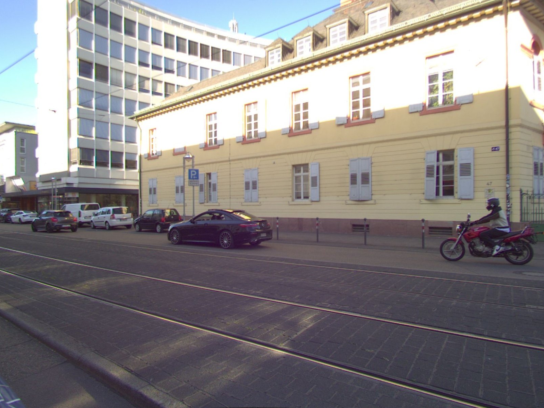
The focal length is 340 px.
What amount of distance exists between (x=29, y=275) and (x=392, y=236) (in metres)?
13.6

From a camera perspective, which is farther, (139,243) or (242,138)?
(242,138)

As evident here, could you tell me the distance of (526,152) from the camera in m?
13.5

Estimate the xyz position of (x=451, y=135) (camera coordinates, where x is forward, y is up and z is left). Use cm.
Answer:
(1446, 276, -743)

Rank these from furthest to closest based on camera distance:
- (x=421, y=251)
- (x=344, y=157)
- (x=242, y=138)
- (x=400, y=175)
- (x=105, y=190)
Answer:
(x=105, y=190) > (x=242, y=138) > (x=344, y=157) > (x=400, y=175) > (x=421, y=251)

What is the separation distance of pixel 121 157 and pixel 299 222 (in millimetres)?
29666

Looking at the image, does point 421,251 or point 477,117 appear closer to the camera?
point 421,251

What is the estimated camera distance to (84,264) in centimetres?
855

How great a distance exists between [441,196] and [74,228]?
21248 millimetres

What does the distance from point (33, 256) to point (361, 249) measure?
10607mm

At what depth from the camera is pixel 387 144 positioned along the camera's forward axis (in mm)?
16005

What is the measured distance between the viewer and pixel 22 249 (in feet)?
38.9

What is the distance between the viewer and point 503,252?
8.81 m

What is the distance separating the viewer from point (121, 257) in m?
9.62

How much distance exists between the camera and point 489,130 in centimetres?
1370

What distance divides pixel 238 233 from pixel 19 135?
5257cm

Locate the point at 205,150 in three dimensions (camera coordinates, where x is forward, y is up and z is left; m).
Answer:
(23.30, 3.64, 4.59)

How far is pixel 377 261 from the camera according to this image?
9.15 metres

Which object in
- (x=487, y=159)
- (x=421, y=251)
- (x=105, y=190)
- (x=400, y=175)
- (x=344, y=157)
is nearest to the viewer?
(x=421, y=251)

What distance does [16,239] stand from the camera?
1610 cm

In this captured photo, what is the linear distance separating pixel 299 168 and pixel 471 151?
852cm

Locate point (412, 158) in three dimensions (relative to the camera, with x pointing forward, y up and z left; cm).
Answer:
(1537, 194, -621)

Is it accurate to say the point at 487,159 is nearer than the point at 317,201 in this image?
Yes
